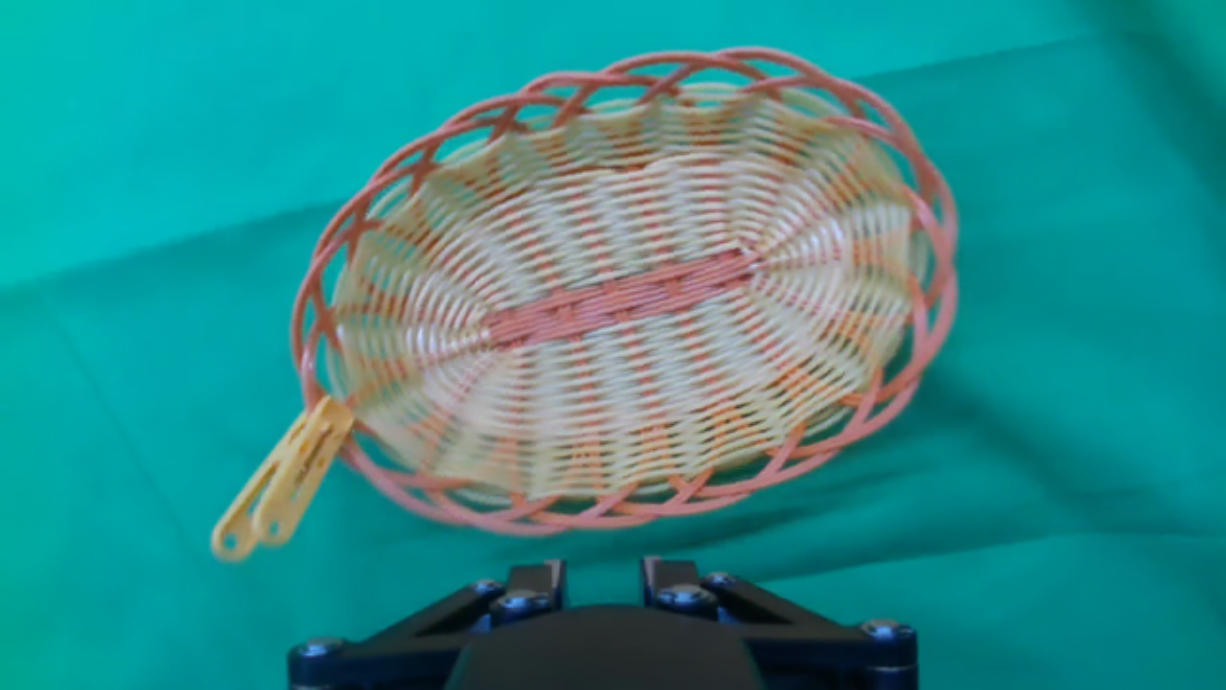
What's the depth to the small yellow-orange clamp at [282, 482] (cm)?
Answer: 26.1 centimetres
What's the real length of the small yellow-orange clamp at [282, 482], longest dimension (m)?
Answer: 0.057 metres
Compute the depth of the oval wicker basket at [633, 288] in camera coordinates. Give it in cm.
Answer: 31.3 centimetres
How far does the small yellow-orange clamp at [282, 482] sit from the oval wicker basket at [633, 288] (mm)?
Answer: 133 millimetres
